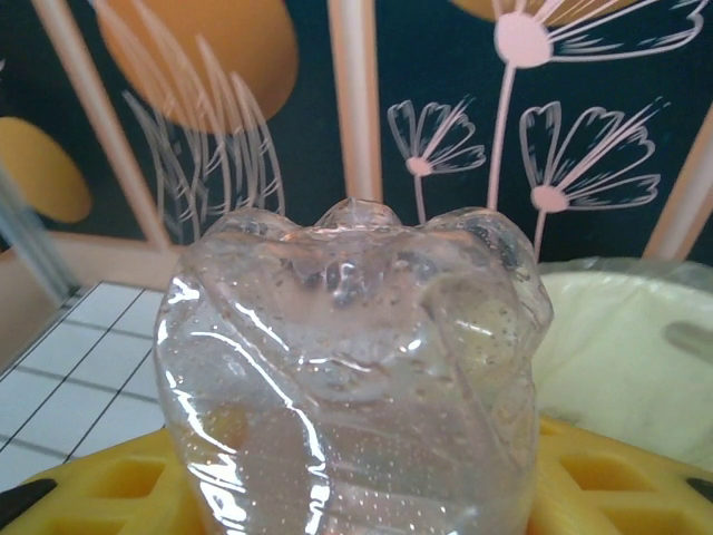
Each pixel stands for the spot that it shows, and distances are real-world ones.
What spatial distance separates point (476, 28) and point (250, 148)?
0.292m

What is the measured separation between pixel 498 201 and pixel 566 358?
0.213 metres

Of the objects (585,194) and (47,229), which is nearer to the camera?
(585,194)

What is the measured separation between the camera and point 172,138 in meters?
0.567

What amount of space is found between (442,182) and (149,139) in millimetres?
386

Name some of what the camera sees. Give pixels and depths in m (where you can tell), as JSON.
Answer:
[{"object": "pale-yellow bin", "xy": [624, 346], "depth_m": 0.345}, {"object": "clear plastic bottle", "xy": [357, 368]}]

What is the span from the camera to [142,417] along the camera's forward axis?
1.974 ft

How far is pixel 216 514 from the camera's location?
60mm

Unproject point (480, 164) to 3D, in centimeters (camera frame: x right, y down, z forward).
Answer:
(13.7, -11.9, 48.4)

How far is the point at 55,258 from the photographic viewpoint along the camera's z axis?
31.51 inches

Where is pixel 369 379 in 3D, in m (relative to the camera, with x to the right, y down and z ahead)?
(0.002, 0.015, 0.063)

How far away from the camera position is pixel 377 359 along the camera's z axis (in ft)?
0.214

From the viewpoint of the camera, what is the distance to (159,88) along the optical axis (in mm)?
523

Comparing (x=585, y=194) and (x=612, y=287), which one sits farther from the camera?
(x=585, y=194)

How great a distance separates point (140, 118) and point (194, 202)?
12.8 centimetres

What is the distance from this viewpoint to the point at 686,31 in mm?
361

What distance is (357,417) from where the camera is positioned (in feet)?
0.202

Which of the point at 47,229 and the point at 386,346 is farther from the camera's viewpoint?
the point at 47,229
